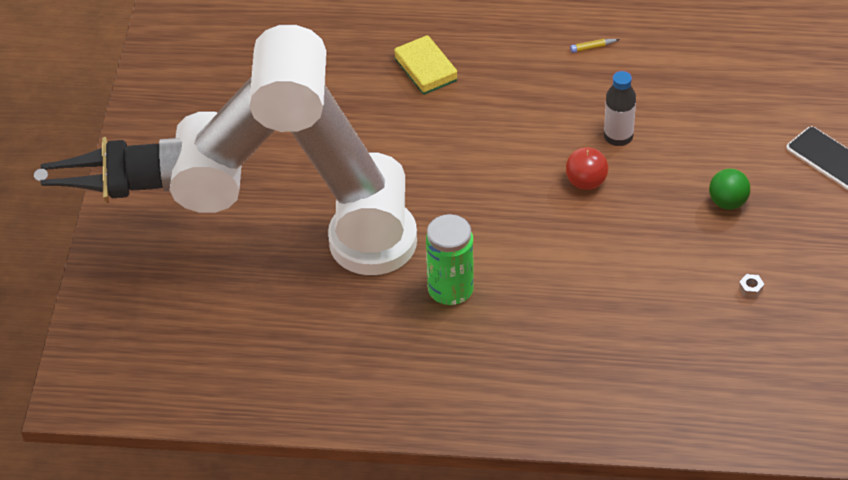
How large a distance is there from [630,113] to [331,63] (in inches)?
21.64

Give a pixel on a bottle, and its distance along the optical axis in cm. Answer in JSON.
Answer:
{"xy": [620, 110], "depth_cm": 340.1}

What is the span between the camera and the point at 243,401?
10.306ft

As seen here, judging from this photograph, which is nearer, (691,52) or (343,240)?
(343,240)

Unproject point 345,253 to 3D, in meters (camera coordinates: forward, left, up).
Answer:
(3.282, 0.125, -0.021)

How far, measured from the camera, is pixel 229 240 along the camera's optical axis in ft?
11.00

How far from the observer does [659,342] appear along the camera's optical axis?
3.19 m

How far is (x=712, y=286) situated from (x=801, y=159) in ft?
1.04

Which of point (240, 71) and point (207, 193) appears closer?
point (207, 193)

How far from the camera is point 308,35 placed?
120.25 inches

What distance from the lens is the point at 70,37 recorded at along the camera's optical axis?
4744mm

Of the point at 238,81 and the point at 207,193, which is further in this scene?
the point at 238,81

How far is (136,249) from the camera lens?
3346mm

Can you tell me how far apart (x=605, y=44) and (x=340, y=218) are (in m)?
0.68

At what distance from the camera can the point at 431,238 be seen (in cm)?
315.5

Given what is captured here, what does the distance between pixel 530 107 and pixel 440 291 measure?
0.46m

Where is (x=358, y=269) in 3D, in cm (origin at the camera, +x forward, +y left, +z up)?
(328.7, 10.4, -4.7)

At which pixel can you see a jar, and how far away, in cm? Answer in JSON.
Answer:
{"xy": [449, 259], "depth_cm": 316.2}

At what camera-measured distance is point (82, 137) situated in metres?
4.54
